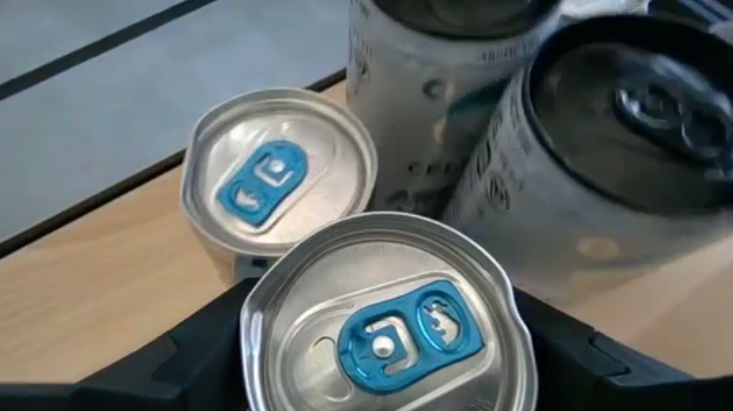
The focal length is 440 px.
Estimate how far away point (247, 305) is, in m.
0.084
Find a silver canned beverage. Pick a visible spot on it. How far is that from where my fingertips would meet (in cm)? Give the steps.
Where the fingertips would meet: pixel (355, 296), depth ≈ 11.0 cm
Silver canned beverage: pixel (390, 373), depth ≈ 7.6 cm
Forward = object depth - fingertip depth = 7.6 - 11.0 = -3.4 cm
Right of the fingertips ≈ 0.3 cm
Down from the fingertips ≈ 0.8 cm
Total distance = sqrt(forward^2 + right^2 + down^2) = sqrt((-3.4)^2 + 0.3^2 + 0.8^2) = 3.5 cm
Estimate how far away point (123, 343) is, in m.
0.233
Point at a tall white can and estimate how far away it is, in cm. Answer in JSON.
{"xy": [451, 26], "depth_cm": 10.9}
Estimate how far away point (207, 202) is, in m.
0.115
